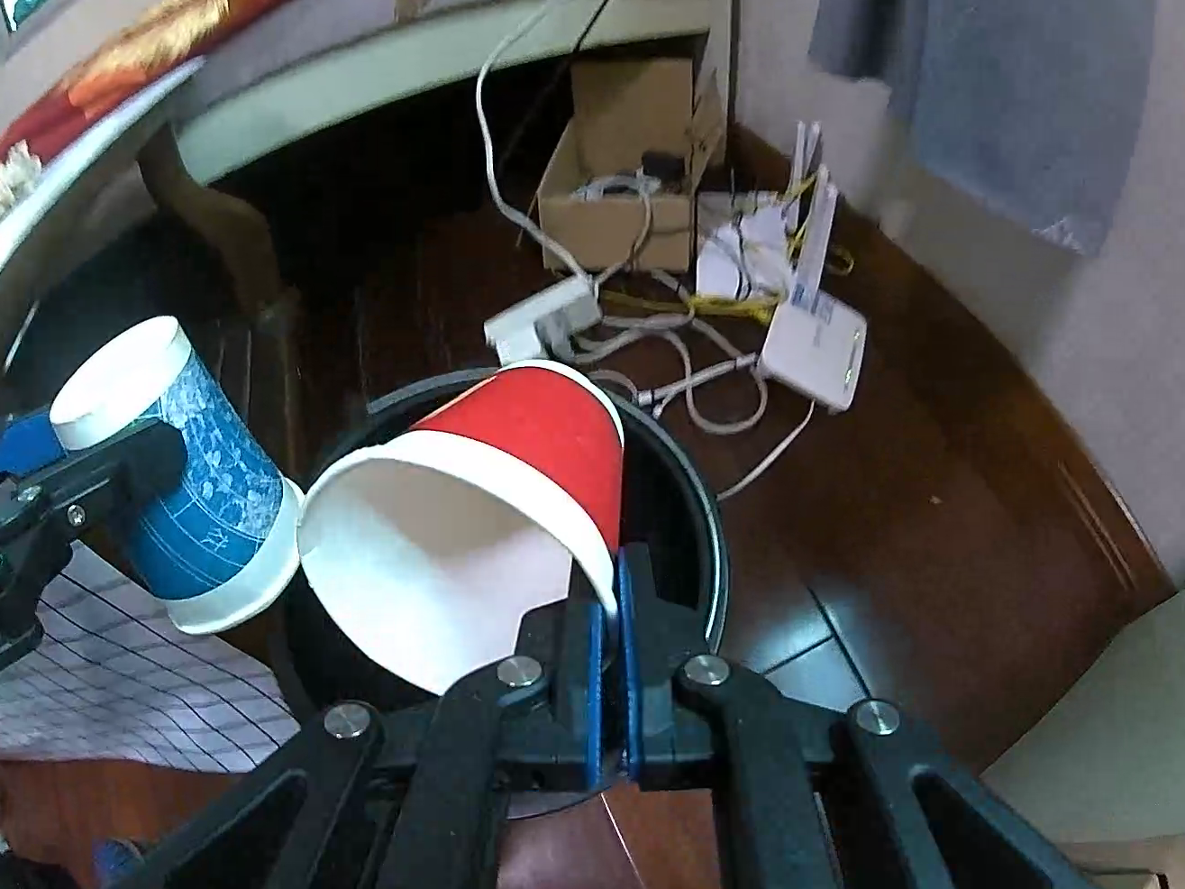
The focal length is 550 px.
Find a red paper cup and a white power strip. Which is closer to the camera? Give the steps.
Red paper cup: at (525, 464), depth ~ 11.1 cm
White power strip: at (543, 320), depth ~ 61.4 cm
Depths: 11.1 < 61.4
Closer: red paper cup
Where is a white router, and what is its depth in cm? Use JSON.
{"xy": [818, 356], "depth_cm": 57.0}
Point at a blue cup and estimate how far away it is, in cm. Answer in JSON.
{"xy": [210, 491], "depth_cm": 12.6}
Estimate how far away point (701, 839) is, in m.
0.35
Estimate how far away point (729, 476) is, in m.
0.54
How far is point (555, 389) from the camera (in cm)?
14.8
